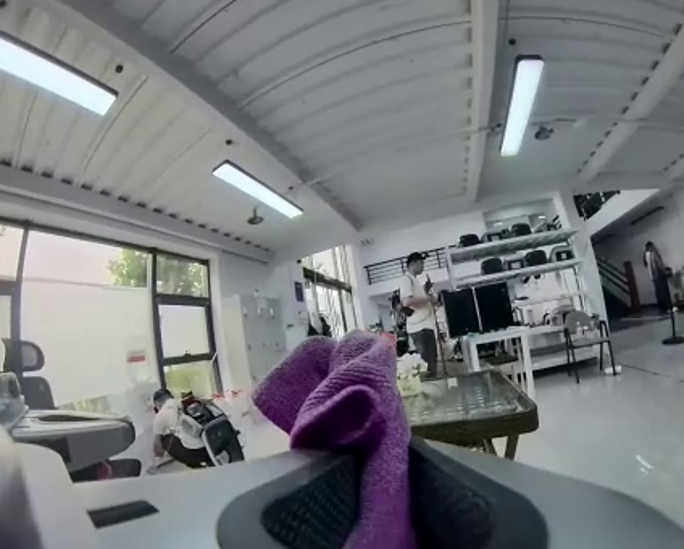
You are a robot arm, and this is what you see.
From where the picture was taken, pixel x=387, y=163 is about 2.98m away.
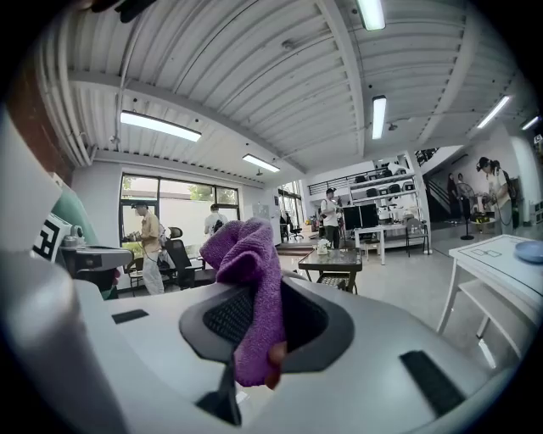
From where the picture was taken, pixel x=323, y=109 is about 1.83m away.
